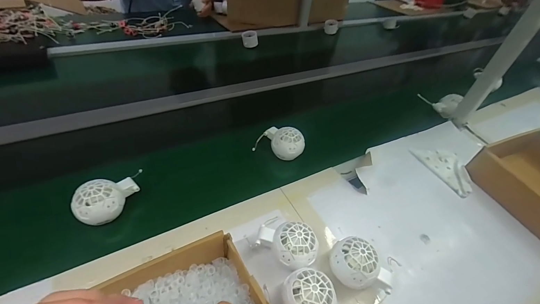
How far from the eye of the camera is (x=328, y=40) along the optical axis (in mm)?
1073

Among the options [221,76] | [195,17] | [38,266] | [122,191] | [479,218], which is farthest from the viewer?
[221,76]

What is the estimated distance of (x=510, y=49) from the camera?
514 mm

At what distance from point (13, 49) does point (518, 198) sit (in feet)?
3.80

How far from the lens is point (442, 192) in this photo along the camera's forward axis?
482 mm

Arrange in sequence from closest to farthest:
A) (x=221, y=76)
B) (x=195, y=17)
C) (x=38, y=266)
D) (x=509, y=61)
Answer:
(x=509, y=61) → (x=38, y=266) → (x=195, y=17) → (x=221, y=76)

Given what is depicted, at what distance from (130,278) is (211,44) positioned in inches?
43.07

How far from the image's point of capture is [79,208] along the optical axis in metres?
0.35

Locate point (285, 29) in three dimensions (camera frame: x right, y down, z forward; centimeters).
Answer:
(6.2, -47.8, 102.0)

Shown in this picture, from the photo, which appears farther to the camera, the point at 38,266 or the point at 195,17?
the point at 195,17

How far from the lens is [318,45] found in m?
1.08

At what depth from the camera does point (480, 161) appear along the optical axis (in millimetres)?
504

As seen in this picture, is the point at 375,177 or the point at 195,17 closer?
the point at 375,177

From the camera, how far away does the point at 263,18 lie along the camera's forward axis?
37.86 inches

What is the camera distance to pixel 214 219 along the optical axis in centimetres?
39.6

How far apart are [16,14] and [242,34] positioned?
2.080ft

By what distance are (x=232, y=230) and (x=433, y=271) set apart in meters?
0.31

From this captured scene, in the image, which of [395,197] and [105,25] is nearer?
[395,197]

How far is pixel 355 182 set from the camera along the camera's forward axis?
1.552 ft

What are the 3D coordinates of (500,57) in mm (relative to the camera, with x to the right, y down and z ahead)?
(468, -191, 531)

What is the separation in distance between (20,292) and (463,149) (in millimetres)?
800

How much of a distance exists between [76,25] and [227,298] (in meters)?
0.95

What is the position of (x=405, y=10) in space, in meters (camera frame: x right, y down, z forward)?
(0.718, -0.749, 1.393)
